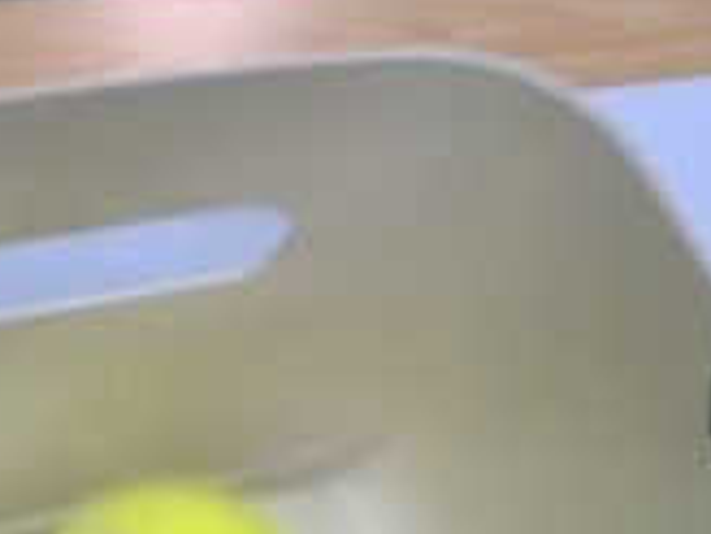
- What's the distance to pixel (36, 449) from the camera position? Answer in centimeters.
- around 23.2 centimeters
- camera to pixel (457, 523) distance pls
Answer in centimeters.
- around 24.9 centimeters
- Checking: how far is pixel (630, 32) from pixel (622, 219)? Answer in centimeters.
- around 31.8 centimeters
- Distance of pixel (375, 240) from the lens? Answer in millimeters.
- around 208 millimeters
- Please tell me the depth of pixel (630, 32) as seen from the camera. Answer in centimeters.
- around 46.1 centimeters
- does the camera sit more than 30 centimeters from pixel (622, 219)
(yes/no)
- no
